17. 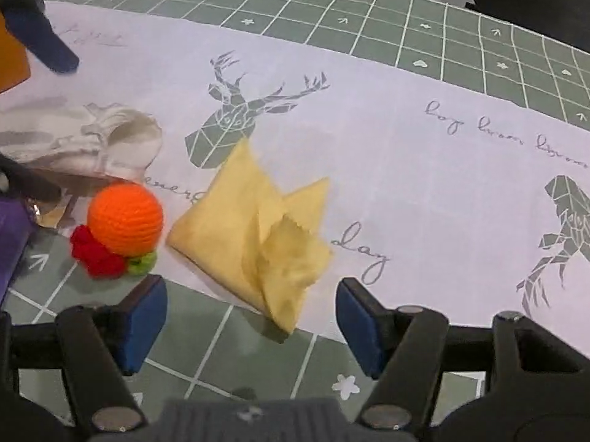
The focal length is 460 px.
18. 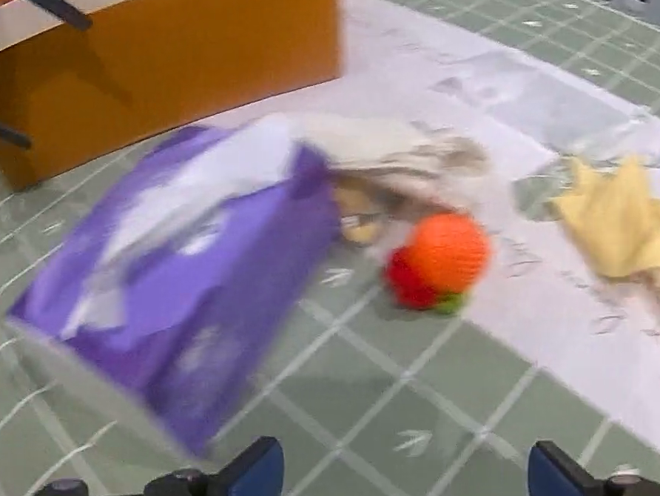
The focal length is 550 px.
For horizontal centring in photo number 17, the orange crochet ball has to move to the right.
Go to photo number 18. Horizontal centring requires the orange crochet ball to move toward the left.
